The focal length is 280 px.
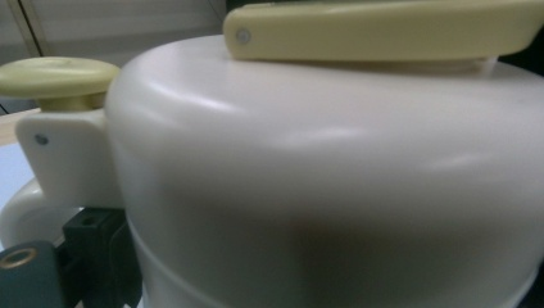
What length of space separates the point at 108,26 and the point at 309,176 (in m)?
1.43

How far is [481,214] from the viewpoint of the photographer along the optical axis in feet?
0.16

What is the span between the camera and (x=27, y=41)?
1.03 metres

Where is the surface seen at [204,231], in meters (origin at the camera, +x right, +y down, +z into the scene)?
(-0.013, 0.016, 0.056)

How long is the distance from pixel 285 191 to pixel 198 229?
20mm

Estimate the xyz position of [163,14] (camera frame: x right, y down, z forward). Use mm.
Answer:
(-496, -643, 1279)

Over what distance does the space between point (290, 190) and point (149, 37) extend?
1467 mm

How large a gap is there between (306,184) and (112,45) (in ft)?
4.71

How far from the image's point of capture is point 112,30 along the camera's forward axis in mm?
1183

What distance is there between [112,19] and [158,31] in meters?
0.20

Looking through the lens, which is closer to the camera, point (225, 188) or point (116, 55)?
point (225, 188)

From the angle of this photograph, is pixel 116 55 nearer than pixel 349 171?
No

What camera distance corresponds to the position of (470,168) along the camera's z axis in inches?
1.92

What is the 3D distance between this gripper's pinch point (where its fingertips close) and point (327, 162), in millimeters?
62

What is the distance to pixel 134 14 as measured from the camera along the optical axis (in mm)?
1209

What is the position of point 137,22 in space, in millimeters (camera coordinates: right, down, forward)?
(-593, -585, 1231)

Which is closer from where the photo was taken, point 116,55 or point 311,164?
point 311,164

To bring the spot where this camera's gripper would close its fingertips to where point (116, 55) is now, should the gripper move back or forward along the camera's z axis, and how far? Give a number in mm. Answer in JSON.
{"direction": "forward", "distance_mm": 1122}

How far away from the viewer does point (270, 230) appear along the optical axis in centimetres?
5.3

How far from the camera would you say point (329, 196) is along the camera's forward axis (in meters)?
0.05

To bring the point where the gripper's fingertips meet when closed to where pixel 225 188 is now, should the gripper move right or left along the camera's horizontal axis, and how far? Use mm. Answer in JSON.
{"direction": "left", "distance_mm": 19}

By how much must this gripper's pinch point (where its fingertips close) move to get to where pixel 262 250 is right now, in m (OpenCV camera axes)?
(-0.012, 0.013, -0.058)

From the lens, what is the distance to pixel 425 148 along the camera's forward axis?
5.0 cm

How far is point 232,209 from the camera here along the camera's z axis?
5.3 cm
